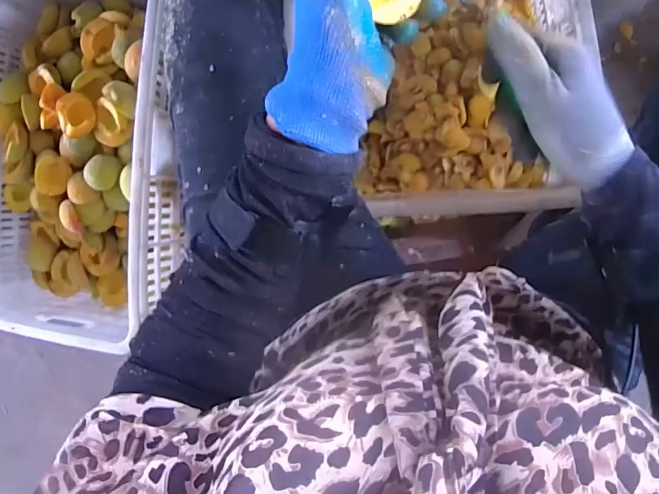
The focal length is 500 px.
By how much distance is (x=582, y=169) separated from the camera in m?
0.253

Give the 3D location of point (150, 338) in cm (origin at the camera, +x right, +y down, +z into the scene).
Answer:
(-10.9, 6.0, 29.2)

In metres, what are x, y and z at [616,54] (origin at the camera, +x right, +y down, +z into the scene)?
(0.492, -0.305, 0.699)

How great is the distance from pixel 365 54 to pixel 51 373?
3.386 ft

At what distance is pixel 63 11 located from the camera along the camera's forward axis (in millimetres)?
616

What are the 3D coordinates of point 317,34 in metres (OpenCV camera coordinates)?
(-0.006, -0.108, 0.240)

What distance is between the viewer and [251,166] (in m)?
0.271

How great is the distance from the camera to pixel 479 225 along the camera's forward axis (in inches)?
29.72

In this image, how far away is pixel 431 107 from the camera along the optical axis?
634mm

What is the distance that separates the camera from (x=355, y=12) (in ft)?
0.781

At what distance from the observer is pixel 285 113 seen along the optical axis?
25.3 centimetres

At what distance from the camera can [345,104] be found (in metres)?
0.257

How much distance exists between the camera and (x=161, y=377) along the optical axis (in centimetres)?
28.3
